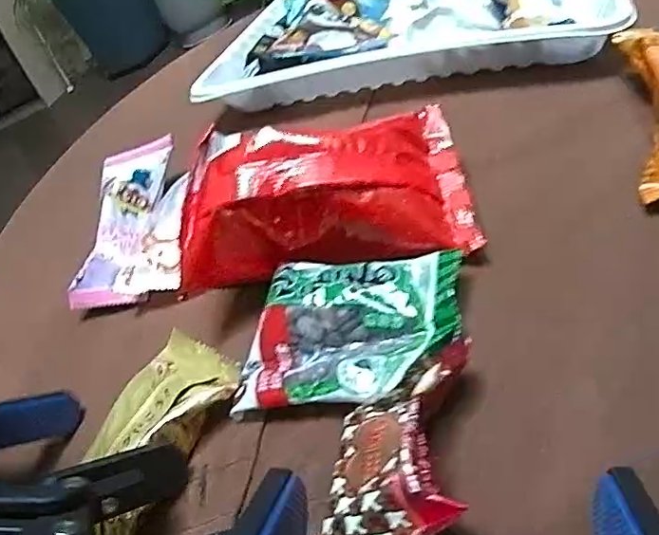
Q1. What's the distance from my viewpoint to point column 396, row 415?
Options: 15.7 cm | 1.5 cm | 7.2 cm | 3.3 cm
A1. 15.7 cm

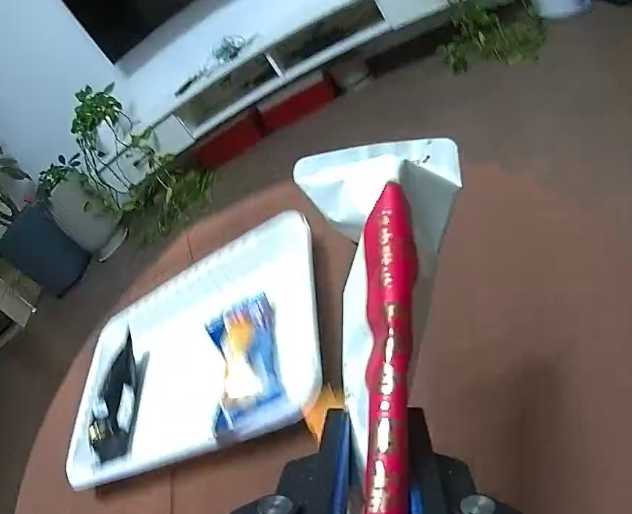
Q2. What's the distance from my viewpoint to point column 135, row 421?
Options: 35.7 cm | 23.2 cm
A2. 35.7 cm

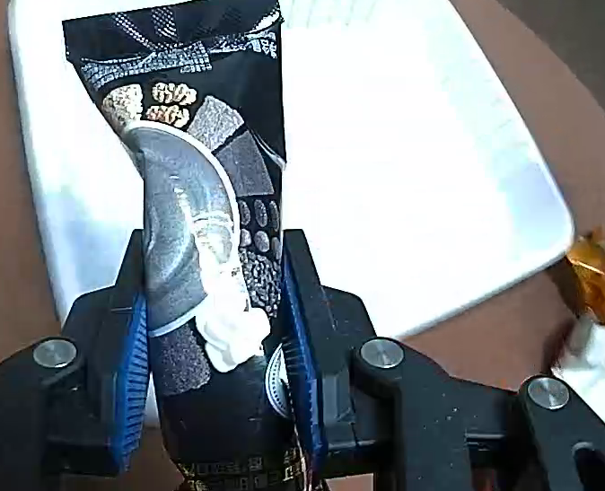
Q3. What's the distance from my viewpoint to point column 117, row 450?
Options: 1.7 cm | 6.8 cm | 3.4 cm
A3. 6.8 cm

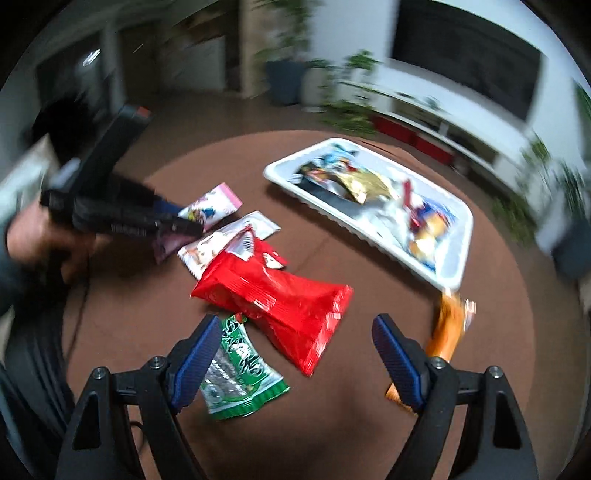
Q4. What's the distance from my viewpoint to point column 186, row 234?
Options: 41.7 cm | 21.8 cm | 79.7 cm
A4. 21.8 cm

